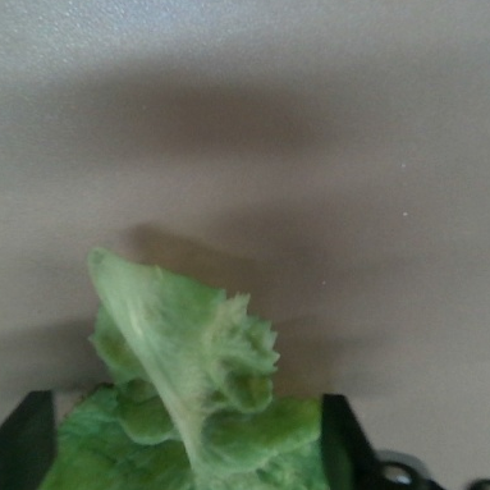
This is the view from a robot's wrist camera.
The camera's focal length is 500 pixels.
### The ruffled green lettuce leaf @ (184,357) within 0.06 m of the fingers' ends?
yes

